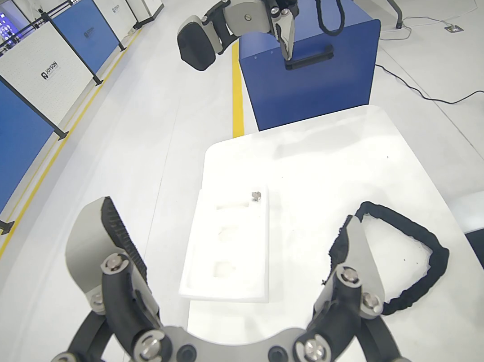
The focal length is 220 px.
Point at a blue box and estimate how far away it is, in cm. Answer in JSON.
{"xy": [283, 97], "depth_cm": 73.4}
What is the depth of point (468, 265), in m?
0.373
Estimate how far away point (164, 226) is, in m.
1.465
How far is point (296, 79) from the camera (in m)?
0.683
